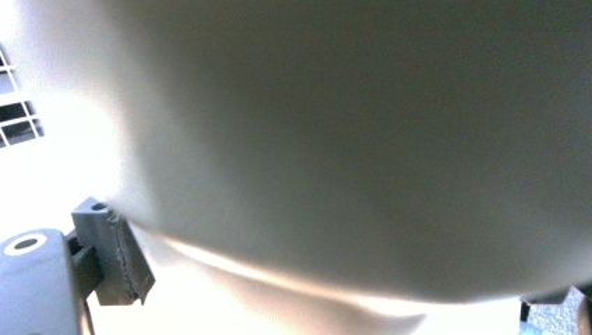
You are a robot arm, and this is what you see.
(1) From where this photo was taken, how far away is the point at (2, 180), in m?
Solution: Around 0.350 metres.
